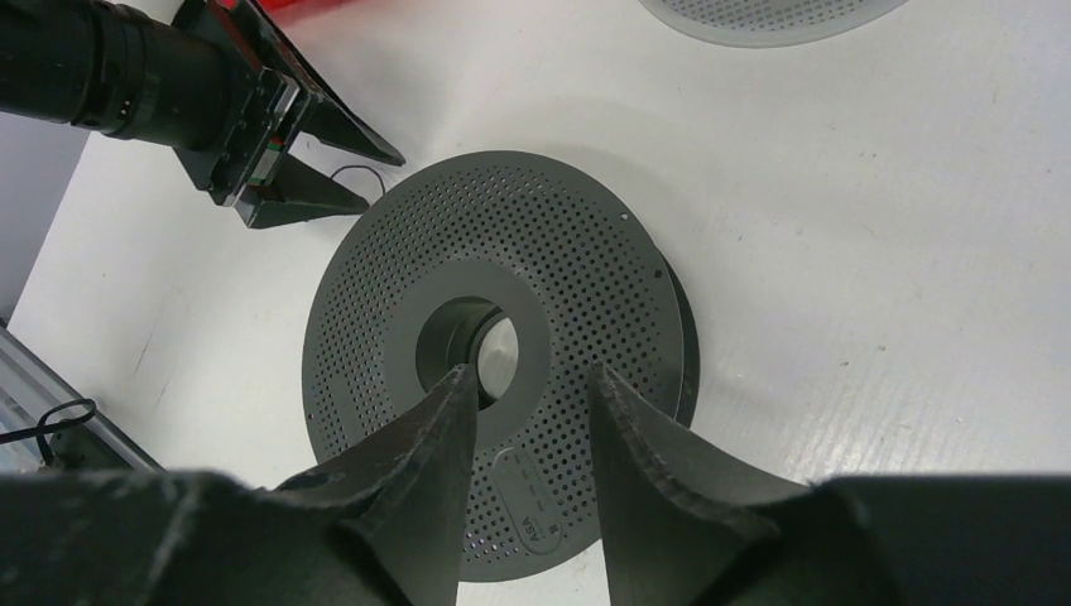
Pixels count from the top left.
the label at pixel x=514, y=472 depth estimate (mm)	231
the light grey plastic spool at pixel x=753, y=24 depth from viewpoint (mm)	288
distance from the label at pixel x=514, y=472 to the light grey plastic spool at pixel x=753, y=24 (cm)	26.0
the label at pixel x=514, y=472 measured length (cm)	4.4
